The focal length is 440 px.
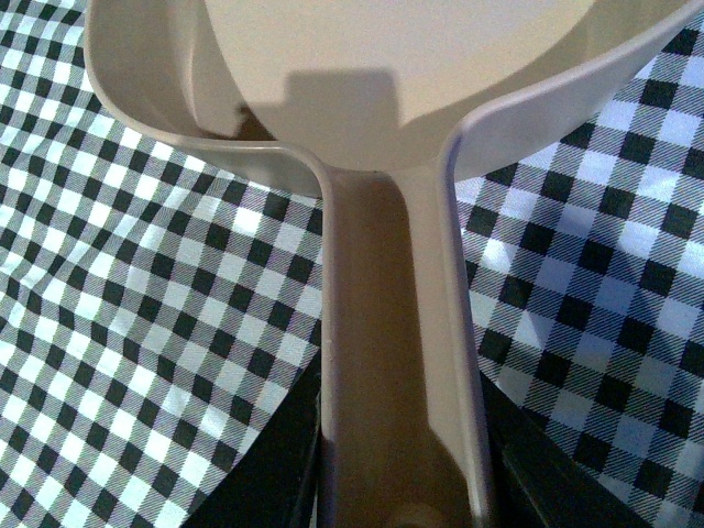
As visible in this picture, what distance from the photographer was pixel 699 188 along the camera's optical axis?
14.6 centimetres

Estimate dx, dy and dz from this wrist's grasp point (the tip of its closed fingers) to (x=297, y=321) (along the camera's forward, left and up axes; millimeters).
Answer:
(72, 30, 1)

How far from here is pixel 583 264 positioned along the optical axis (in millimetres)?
152

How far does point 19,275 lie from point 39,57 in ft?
0.400

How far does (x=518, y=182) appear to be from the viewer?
0.531 feet

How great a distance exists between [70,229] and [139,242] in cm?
4.7

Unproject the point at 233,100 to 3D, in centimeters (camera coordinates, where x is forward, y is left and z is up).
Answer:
(19.7, 5.3, 7.6)

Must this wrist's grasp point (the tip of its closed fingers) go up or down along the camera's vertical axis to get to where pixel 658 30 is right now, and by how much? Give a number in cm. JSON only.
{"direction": "up", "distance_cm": 7.0}

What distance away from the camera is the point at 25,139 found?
23.4 centimetres

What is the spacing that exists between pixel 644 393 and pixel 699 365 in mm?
19

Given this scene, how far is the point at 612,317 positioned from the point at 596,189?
1.78 inches

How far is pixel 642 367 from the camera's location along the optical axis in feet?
0.471

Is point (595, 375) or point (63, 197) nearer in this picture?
point (595, 375)

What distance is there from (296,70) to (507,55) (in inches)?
3.49

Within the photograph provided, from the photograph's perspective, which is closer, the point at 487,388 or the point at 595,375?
the point at 487,388

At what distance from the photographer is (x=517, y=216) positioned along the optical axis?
16.0cm

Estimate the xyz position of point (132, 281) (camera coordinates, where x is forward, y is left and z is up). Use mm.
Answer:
(197, 98, -5)

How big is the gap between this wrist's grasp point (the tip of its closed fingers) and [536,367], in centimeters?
7.5

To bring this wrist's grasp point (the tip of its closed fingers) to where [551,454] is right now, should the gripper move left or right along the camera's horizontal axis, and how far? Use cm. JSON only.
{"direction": "right", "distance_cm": 2.3}

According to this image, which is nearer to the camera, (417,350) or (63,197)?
(417,350)

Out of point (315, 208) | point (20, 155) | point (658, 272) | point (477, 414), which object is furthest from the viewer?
point (20, 155)

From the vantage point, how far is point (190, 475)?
6.96 inches

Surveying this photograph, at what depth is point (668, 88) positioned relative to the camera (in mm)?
153

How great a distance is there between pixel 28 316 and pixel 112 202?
0.070 m

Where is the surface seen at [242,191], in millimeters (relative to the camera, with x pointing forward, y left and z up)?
(189, 47, 33)

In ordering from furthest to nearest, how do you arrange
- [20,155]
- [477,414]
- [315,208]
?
[20,155], [315,208], [477,414]

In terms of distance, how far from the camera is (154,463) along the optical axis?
0.598 feet
